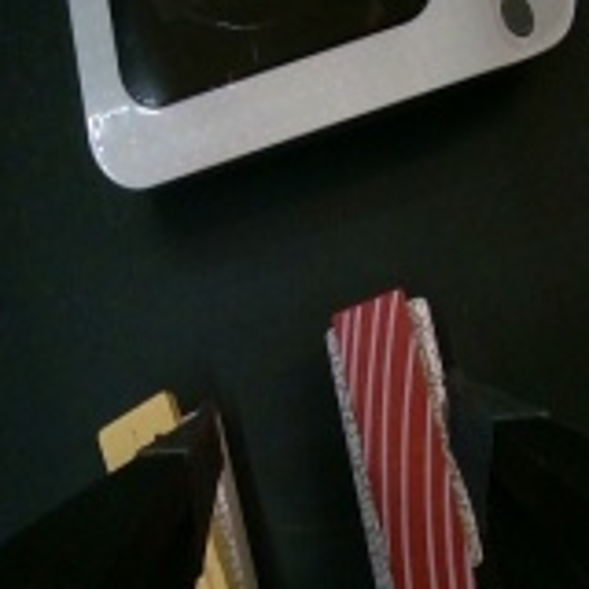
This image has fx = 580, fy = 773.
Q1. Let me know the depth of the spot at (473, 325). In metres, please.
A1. 0.225 m

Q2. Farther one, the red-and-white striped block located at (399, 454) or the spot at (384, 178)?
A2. the spot at (384, 178)

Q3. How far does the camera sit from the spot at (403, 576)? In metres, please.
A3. 0.185 m

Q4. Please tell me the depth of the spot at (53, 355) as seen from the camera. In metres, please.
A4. 0.241 m

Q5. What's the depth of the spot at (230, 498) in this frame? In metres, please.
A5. 0.209 m

